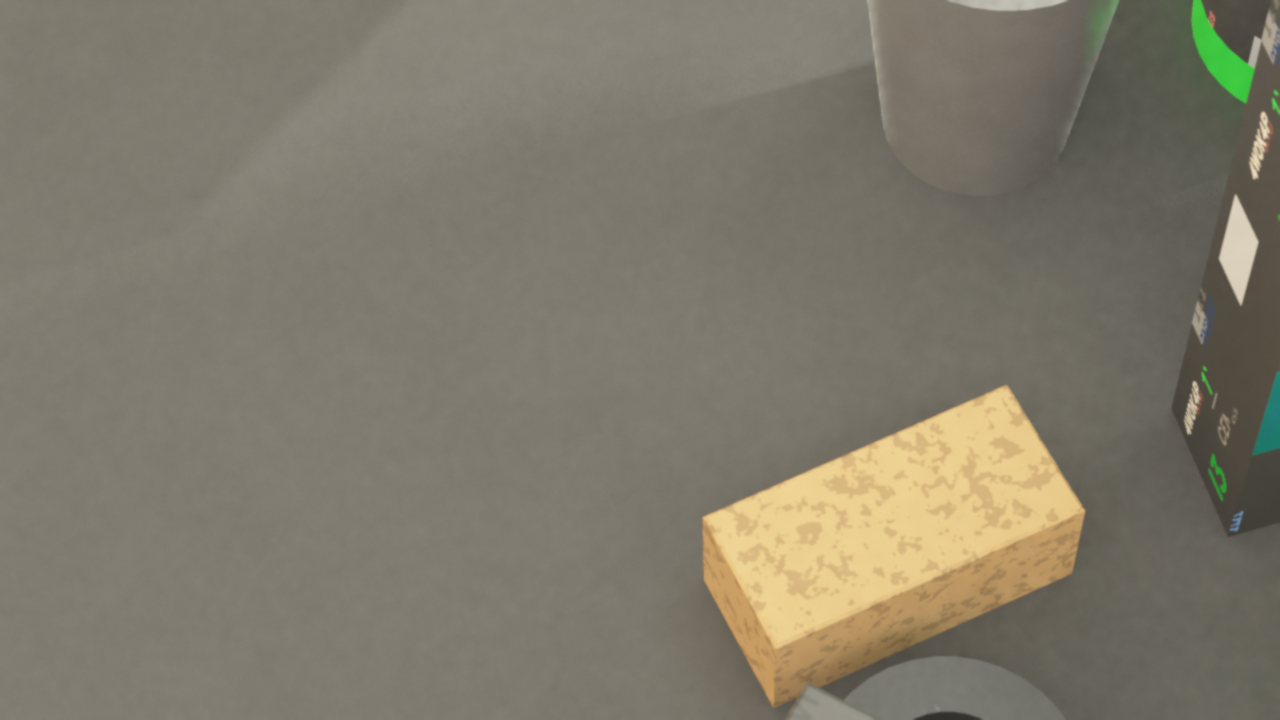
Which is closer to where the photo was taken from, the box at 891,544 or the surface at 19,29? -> The box at 891,544.
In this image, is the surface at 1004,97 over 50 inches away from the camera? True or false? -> False.
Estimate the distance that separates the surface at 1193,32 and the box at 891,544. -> 7.1 inches.
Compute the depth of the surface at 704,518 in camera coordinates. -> 27.2 inches.
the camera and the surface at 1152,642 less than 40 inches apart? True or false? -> True.
